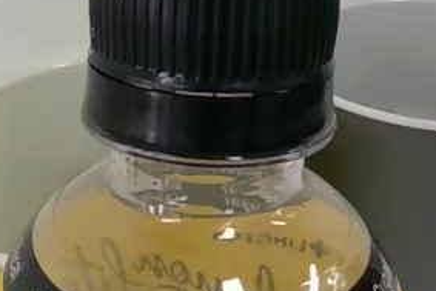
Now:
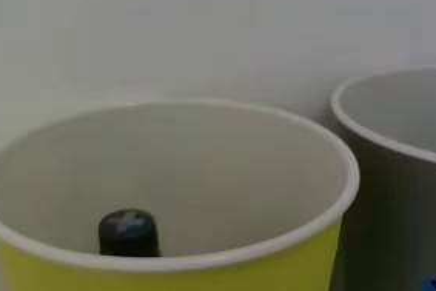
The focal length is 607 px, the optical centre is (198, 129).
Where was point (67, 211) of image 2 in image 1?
[14, 185]
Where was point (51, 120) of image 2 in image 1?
out of view
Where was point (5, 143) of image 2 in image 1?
out of view
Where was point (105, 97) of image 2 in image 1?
[44, 65]
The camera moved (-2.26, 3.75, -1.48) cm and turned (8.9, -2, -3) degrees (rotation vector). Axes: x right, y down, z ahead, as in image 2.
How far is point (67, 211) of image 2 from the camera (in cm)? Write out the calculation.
In image 1: (14, 185)
Lens distortion: small
Corrected for the turn = (14, 185) rotated by (-8.9, 2, 3) degrees = (27, 272)
Parallax in y = 272 - 211 = 61 px
Pixels from centre = 272 - 129 = 143 px
Depth = (focal length · move down - pixels from centre · move ahead) / parallax = (607 · 3.75 - 143 · (-1.48)) / 61 = (2276.25 - (-211.64)) / 61 = 2487.89 / 61 = 40.8 cm
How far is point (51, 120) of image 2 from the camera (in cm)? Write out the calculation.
In image 1: out of view, so can't triangulate
Depth ≈ 39.1 cm
